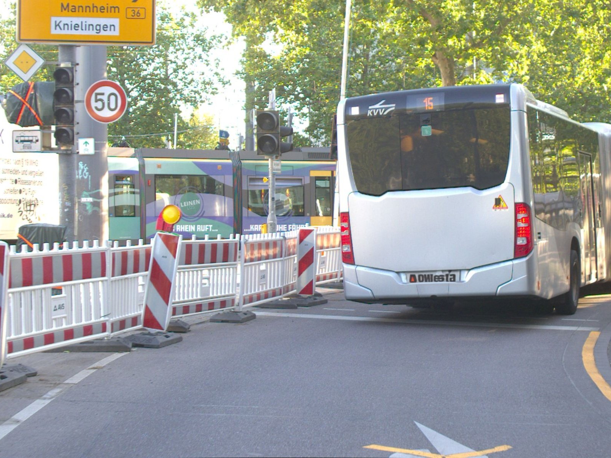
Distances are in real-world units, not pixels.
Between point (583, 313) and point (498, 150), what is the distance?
431 centimetres

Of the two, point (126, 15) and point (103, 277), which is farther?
point (126, 15)

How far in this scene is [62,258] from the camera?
11915 millimetres

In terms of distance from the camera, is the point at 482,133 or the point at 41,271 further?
the point at 482,133

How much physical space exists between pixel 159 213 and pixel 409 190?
23455 mm

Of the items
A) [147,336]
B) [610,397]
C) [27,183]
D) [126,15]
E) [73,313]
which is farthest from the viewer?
[27,183]

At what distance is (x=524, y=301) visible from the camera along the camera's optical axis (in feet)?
54.5

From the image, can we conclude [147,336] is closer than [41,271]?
No

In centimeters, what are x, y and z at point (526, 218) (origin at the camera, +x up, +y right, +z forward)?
(13, 266, 1577)

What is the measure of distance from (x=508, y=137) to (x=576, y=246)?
312cm

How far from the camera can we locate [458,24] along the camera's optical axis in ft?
99.8

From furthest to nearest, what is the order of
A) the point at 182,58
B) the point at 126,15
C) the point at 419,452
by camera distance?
1. the point at 182,58
2. the point at 126,15
3. the point at 419,452

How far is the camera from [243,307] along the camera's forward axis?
17386 millimetres

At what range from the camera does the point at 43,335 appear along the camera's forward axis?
38.4ft

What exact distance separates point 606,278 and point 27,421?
1399 cm

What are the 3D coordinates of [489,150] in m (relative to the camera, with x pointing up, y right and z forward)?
(0.95, 2.24, 16.00)

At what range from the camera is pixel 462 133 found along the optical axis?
16.0 m

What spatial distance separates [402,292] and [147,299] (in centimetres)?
359

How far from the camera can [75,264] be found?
1241cm

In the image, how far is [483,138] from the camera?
15.9m

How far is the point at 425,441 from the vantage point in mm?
8757

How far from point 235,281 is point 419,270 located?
8.18 feet

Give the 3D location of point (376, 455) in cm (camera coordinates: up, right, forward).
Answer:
(-142, 45, 823)
